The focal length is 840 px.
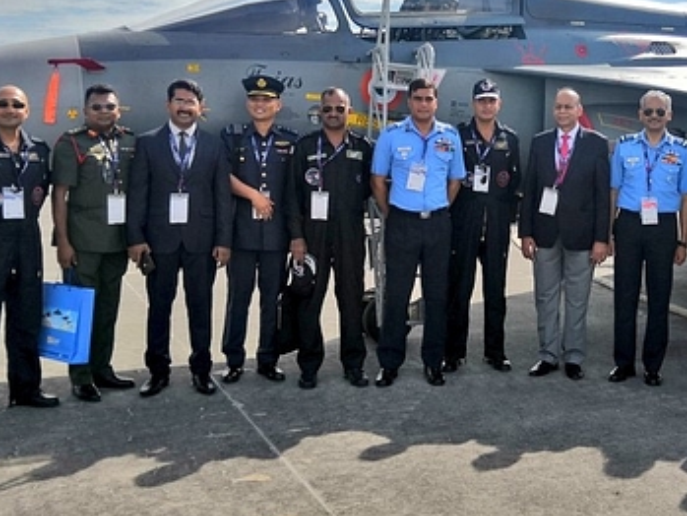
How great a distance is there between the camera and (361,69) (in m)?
7.31

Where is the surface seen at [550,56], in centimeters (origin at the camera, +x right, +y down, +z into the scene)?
(197, -193, 776)

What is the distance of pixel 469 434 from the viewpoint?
4383mm

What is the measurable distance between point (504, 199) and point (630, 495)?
244 cm

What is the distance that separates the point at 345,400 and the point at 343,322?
556 millimetres

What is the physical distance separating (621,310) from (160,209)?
2.90 m

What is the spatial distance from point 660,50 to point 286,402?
5529 millimetres

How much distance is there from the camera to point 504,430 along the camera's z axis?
14.5ft

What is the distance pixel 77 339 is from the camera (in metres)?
4.87

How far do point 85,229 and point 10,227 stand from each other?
16.9 inches

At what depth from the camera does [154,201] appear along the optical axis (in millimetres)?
5077

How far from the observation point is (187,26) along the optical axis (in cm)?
738

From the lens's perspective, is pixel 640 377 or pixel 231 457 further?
pixel 640 377

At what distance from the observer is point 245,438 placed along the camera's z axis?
4427 mm

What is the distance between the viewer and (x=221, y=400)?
5011mm

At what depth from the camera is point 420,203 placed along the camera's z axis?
16.9 feet

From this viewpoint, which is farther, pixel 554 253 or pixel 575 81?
pixel 575 81

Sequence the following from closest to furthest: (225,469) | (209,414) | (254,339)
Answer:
(225,469) → (209,414) → (254,339)

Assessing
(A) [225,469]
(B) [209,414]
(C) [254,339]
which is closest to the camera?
(A) [225,469]

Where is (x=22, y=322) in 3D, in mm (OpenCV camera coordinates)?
(-1730, 335, 4913)

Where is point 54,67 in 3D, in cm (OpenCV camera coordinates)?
(-225, -150, 684)

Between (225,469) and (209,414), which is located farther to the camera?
(209,414)

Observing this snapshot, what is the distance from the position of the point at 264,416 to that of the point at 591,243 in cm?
229
